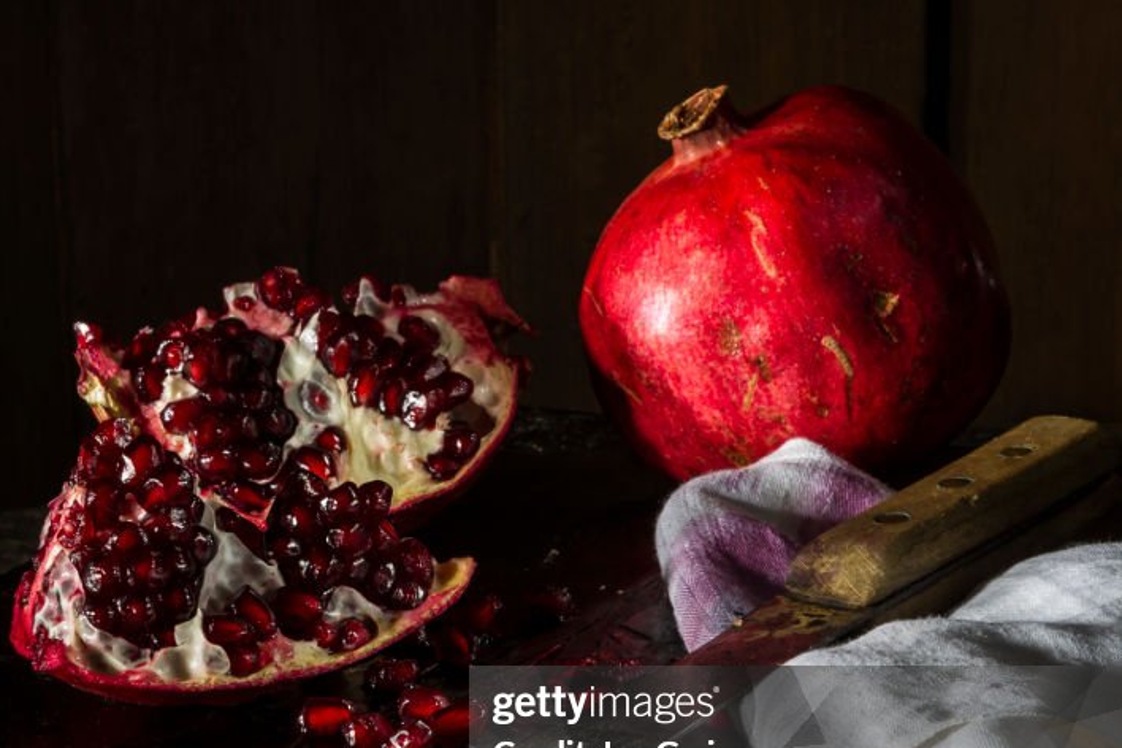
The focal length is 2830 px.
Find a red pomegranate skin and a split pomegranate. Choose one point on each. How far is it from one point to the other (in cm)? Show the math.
Red pomegranate skin: at (793, 289), depth ≈ 64.3 cm
Split pomegranate: at (265, 485), depth ≈ 57.4 cm
Gap in the image plane ≈ 12.3 cm
Depth gap = 64.3 - 57.4 = 6.9 cm
Distance = √(gap in the image plane² + depth gap²) = √(12.3² + 6.9²) = 14.1 cm
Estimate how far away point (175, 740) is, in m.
0.523
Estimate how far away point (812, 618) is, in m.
0.540
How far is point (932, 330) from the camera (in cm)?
65.4
